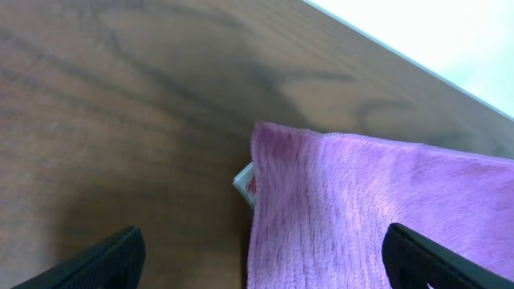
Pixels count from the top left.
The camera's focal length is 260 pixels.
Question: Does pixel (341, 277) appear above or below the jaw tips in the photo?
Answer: below

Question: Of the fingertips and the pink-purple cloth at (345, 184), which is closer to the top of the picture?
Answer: the pink-purple cloth at (345, 184)

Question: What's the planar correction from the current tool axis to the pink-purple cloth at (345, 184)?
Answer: right 0.062 metres, down 0.035 metres

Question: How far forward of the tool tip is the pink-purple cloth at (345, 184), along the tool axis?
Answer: 0.084 metres

